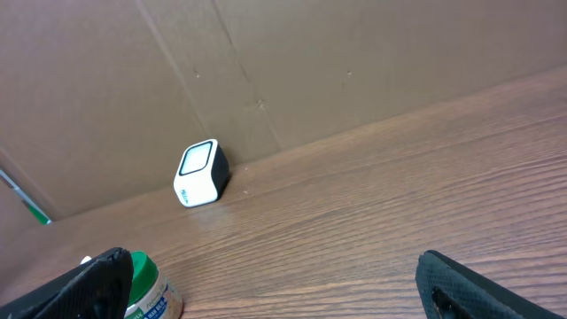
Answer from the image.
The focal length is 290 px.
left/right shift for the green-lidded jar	Left by 14 cm
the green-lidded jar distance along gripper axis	14 cm
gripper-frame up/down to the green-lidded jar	Down by 20 cm
